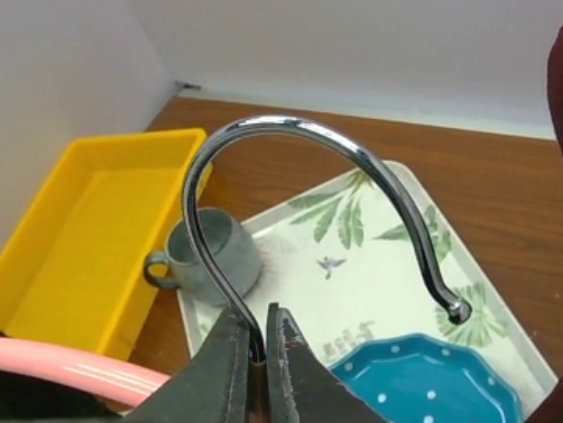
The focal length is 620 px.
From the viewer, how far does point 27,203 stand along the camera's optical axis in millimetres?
891

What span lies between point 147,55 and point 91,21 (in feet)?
0.40

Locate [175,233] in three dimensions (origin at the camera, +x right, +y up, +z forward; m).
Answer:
(-0.118, -0.025, 0.682)

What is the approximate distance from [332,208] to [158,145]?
0.944ft

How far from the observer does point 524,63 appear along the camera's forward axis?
69.6 centimetres

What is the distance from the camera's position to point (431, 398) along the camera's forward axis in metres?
0.54

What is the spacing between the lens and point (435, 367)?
55.4cm

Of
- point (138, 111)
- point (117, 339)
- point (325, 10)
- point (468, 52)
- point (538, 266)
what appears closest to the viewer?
point (538, 266)

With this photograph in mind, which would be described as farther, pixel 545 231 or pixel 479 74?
pixel 479 74

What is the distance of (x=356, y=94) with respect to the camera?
868 millimetres

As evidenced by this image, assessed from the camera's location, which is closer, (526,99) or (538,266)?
(538,266)

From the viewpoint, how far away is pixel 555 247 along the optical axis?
24.13 inches

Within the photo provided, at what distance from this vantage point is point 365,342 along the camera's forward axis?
1.898ft

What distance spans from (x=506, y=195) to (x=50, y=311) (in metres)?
0.58

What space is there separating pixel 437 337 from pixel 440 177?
0.22 meters

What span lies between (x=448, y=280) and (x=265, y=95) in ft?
1.54

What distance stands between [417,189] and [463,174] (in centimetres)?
5.9

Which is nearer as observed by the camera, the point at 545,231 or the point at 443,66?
the point at 545,231

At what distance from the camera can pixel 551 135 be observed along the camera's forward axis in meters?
0.71

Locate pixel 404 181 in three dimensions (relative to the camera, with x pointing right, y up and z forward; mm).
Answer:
(144, 34, 726)

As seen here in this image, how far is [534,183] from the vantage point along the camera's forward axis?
2.211 ft

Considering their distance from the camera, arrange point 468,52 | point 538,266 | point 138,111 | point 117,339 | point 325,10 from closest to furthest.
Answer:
point 538,266 < point 117,339 < point 468,52 < point 325,10 < point 138,111

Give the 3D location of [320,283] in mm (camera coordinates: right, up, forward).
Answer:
(43, -80, 676)
